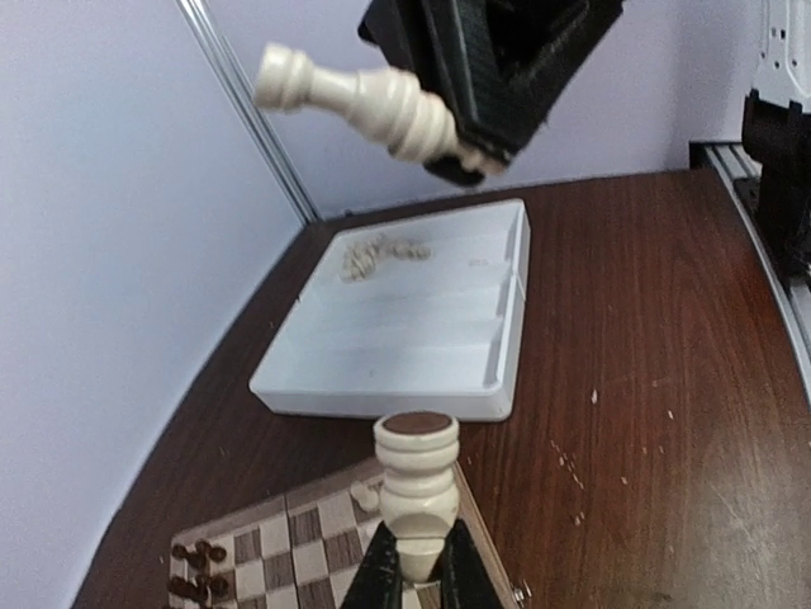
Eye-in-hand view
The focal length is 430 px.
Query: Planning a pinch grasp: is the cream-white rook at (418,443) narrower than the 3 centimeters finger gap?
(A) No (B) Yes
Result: (B) Yes
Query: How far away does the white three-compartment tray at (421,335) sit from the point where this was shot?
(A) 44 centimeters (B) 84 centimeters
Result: (A) 44 centimeters
